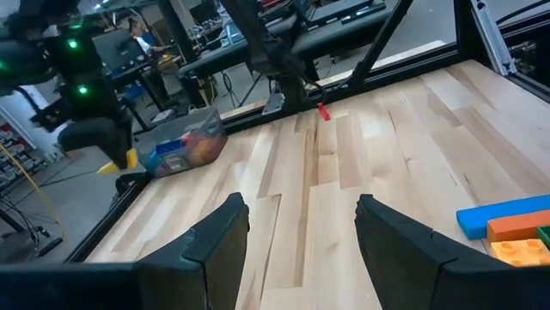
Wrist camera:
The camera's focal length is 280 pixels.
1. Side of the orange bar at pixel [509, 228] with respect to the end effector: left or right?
Right, that's it.
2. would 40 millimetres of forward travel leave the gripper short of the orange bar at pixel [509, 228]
Yes.
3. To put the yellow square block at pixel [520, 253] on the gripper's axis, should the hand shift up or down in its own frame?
Go down.
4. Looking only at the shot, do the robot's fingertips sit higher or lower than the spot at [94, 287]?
In the shot, the robot's fingertips appear higher than the spot at [94, 287].
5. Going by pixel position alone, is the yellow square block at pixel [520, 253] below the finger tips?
Yes.
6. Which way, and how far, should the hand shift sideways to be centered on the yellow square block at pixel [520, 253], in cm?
About 17.0 centimetres right.
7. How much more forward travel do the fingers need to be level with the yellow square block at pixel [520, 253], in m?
The yellow square block at pixel [520, 253]: 0.072 metres.
